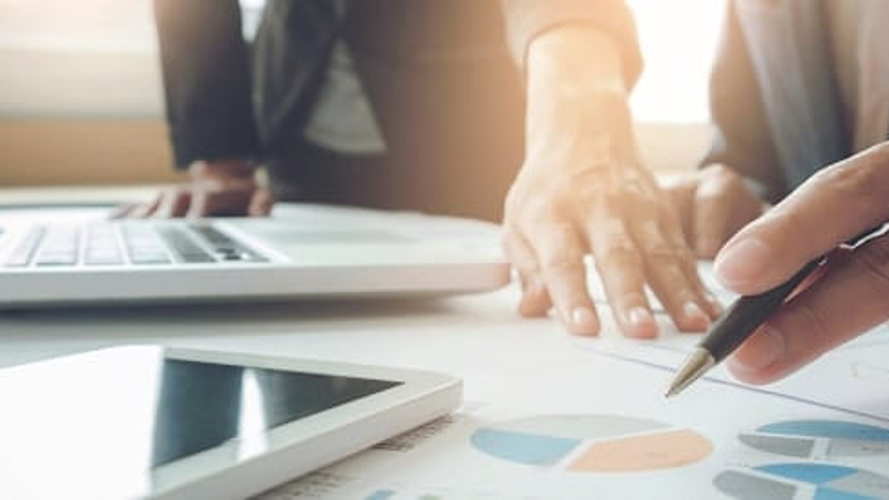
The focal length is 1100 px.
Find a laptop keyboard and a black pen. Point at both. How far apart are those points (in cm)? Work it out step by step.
Laptop keyboard: at (126, 247), depth ≈ 58.2 cm
Black pen: at (734, 329), depth ≈ 34.9 cm
Offset across the image ≈ 26.9 cm
Depth offset = 58.2 - 34.9 = 23.3 cm
Distance = √(offset across the image² + depth offset²) = √(26.9² + 23.3²) = 35.6 cm
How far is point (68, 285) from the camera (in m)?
0.489
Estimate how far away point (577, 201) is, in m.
0.608
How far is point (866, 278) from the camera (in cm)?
39.0
